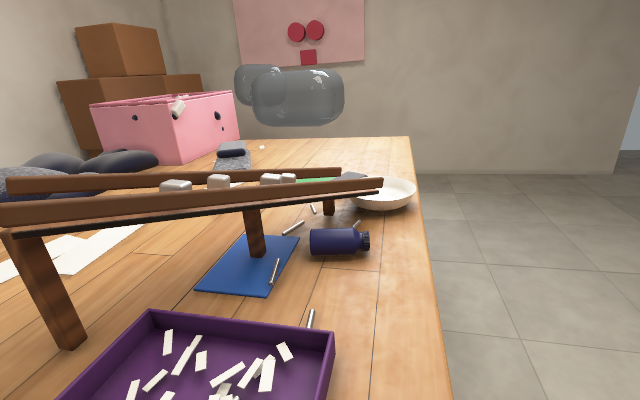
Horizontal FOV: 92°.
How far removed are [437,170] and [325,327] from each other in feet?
10.881

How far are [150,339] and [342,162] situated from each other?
3.938 feet

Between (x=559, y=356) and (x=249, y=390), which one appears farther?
(x=559, y=356)

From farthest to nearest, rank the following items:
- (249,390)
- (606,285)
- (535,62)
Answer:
(535,62) → (606,285) → (249,390)

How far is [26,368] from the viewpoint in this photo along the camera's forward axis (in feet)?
1.767

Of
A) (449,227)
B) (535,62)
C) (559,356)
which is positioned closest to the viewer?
(559,356)

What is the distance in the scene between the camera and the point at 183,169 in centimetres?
168.3

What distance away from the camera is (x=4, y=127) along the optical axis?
214.1cm

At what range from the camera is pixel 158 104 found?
1.643 m

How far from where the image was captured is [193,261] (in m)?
0.820

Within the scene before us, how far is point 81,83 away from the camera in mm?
2365

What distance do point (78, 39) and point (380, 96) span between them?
279.1 cm

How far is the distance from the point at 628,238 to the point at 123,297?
2883mm

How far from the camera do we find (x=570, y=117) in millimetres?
3067

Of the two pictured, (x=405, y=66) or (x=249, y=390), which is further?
(x=405, y=66)

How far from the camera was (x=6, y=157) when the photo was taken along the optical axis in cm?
215.6

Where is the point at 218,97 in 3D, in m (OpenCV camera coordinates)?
(-0.685, -0.692, 2.091)

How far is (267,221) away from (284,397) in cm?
61.6

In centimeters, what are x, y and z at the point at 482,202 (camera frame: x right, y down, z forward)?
(145.4, 2.2, 277.3)

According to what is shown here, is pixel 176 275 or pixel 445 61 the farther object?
pixel 445 61

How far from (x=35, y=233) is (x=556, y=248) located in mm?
2546

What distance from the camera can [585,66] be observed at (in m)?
2.885

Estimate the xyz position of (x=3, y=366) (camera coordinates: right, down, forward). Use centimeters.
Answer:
(-55.8, 29.3, 54.6)
